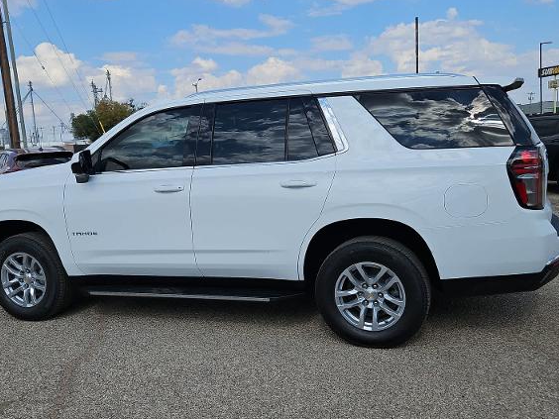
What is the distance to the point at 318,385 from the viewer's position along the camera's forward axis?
11.0ft

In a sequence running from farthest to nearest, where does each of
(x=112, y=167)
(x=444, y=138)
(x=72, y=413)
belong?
(x=112, y=167) → (x=444, y=138) → (x=72, y=413)

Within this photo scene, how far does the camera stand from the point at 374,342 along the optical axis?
12.6 ft

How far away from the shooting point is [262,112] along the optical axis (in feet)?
13.6

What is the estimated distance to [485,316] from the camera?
14.5 feet

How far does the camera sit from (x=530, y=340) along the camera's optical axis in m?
3.90

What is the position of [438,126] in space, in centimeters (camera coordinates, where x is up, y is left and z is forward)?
(58, -111, 374)

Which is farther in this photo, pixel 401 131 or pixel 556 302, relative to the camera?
pixel 556 302

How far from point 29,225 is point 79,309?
901 mm

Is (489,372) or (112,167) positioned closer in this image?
(489,372)

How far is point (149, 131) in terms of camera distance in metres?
4.39

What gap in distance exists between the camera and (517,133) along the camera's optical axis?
3.59 metres

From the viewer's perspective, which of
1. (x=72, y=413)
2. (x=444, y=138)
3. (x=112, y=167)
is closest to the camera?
(x=72, y=413)

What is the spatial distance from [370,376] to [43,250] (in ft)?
9.55

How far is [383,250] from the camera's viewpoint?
3.73m

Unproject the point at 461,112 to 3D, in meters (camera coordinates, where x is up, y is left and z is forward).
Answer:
(0.67, -1.26, 3.72)

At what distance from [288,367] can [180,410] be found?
818mm

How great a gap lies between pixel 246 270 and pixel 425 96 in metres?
1.83

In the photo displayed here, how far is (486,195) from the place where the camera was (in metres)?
3.55

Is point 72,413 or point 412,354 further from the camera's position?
point 412,354

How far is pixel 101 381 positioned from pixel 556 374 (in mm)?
2871

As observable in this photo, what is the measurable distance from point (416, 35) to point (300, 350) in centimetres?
3590

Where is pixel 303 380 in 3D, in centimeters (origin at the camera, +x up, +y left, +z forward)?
(-108, -15, 341)
